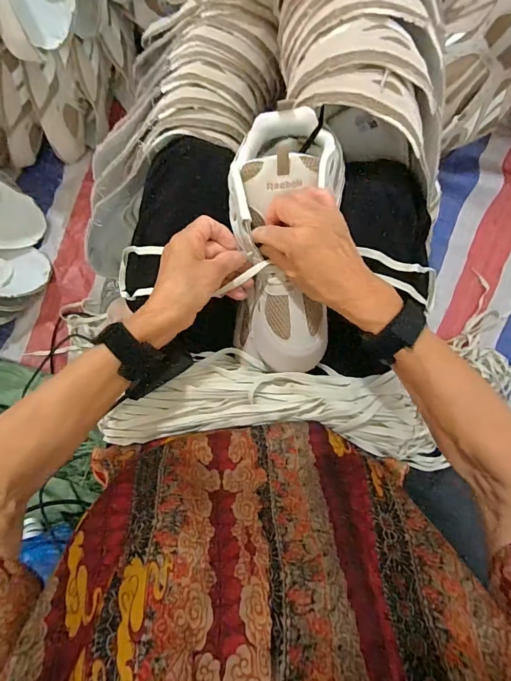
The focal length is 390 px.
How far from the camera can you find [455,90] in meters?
0.572

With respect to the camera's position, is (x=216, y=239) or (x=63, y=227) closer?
(x=216, y=239)

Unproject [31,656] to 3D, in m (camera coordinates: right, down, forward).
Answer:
(-0.103, 0.146, 0.180)

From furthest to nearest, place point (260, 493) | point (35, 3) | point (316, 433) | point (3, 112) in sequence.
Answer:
point (3, 112) > point (35, 3) > point (316, 433) > point (260, 493)

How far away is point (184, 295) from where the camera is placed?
0.331 meters

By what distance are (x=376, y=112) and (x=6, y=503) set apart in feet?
1.492

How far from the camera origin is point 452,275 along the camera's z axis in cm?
72.3

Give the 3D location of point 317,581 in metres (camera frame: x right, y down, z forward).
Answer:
(0.037, 0.143, 0.230)

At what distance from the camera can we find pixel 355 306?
0.326 metres

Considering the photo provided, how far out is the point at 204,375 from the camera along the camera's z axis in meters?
0.399

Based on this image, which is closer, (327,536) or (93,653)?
(93,653)

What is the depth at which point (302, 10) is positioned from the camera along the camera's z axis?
15.78 inches

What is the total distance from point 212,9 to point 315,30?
5.96 inches

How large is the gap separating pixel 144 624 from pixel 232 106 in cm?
51.0

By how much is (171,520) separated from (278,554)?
7.3 cm

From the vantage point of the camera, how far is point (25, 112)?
616 mm

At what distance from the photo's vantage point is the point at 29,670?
17.5 cm

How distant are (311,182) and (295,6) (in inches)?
7.89

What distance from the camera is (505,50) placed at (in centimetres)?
52.7

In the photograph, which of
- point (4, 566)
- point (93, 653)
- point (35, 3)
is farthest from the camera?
point (35, 3)

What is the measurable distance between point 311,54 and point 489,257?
0.510 metres

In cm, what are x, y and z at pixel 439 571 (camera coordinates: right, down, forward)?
(11.1, 13.9, 23.4)

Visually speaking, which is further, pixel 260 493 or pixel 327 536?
pixel 260 493
